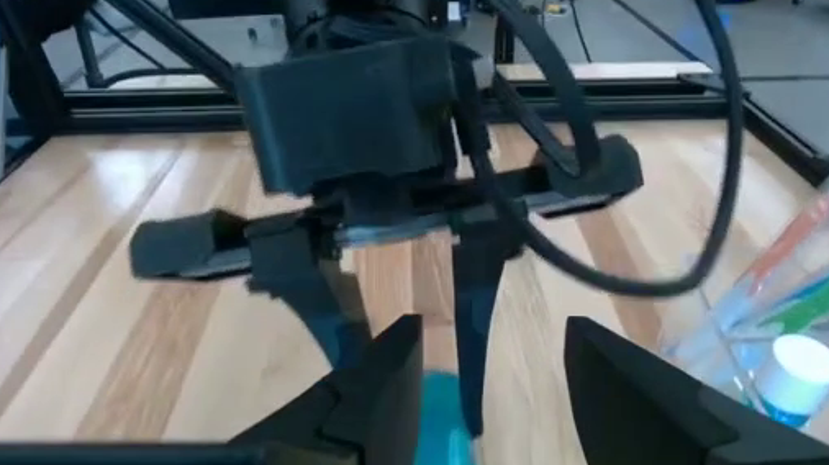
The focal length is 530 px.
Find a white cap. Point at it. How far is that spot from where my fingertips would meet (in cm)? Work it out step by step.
Where the fingertips would meet: pixel (495, 336), depth ≈ 10.9 cm
White cap: pixel (798, 374), depth ≈ 18.9 cm
Ahead = object depth − fingertip depth = 18.9 − 10.9 = 8.0 cm
Right of the fingertips ≈ 11.6 cm
Down from the fingertips ≈ 2.7 cm
Distance = √(ahead² + right² + down²) = √(8.0² + 11.6² + 2.7²) = 14.3 cm
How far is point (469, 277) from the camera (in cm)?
18.8
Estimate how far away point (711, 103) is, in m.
0.57
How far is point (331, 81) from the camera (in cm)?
13.2
